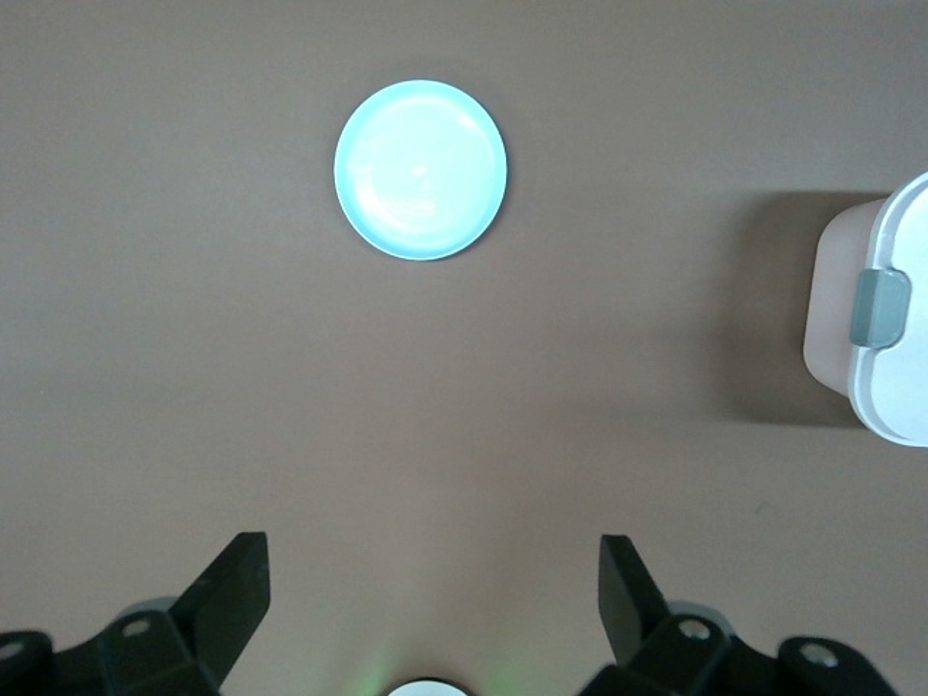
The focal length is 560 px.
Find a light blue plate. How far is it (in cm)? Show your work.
Pixel: (421, 152)
Edge pixels: (358, 108), (482, 232)
Apparent size = sqrt((482 - 358)**2 + (232 - 108)**2) = 175 px
True size ~ 18.4 cm
Depth = focal length * true size / apparent size = 560 * 18.4 / 175 = 58.9 cm
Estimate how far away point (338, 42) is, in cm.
59.5
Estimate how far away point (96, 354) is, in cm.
67.4
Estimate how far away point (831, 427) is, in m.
0.636
